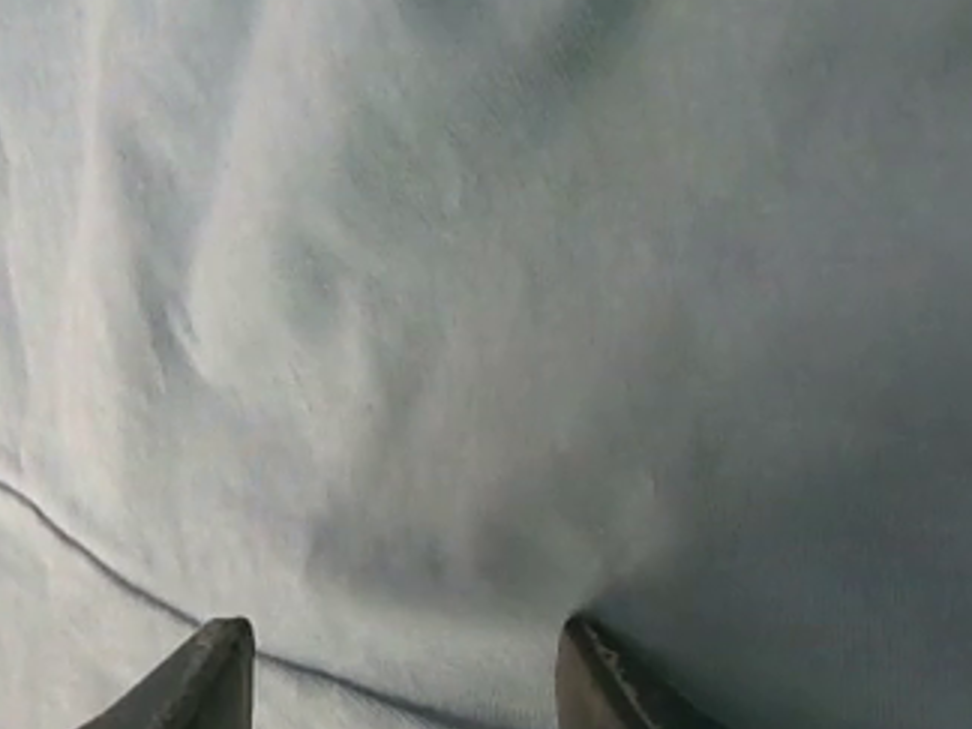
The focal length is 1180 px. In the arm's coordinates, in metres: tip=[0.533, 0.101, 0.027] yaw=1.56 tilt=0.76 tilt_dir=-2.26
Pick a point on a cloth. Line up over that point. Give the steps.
Cloth: pixel (754, 211)
Where the gripper would land: (463, 603)
Offset right in the picture ≈ 0.034 m
Offset up in the picture ≈ 0.055 m
Picture right, in the arm's axes = (cos(yaw), sin(yaw)) = (cos(1.56), sin(1.56)) = (0.011, 1.000)
Picture up, in the arm's axes = (-sin(yaw), cos(yaw)) = (-1.000, 0.011)
Move = offset right × picture right + offset up × picture up = 0.034 × (0.011, 1.000) + 0.055 × (-1.000, 0.011) = (-0.055, 0.035) m
Goal = tip + move = (0.533, 0.101) + (-0.055, 0.035) = (0.478, 0.136) m
Distance to move = √((-0.055)² + 0.035²) = 0.065 m
Lined up to begin with (within 0.02 m)? 0.065 ≥ 0.02, so no
